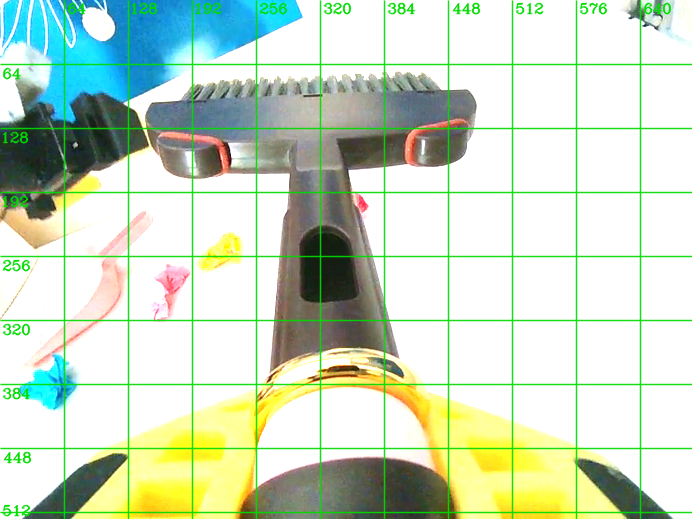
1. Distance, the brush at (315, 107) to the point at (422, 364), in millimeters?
roughly 187 mm
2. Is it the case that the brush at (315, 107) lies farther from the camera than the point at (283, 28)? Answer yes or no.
no
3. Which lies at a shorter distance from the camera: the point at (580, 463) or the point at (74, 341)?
the point at (580, 463)
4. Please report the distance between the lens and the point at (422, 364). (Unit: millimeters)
roughly 290 mm
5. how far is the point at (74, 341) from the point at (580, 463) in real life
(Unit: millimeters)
roughly 529 mm
